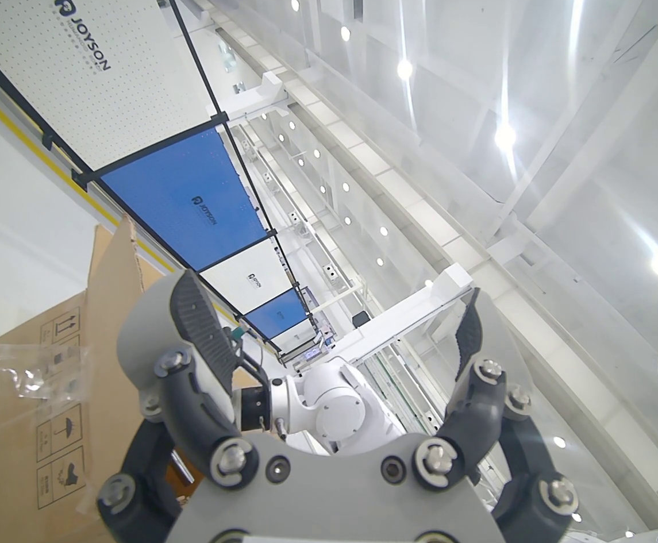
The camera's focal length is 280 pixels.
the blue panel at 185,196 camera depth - 250 centimetres
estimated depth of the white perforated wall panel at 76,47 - 145 centimetres
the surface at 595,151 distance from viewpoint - 524 centimetres
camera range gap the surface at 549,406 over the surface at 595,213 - 153 centimetres
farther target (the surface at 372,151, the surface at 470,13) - The surface at 372,151
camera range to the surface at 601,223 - 581 centimetres
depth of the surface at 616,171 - 512 centimetres
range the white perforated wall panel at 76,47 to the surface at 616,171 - 831 centimetres
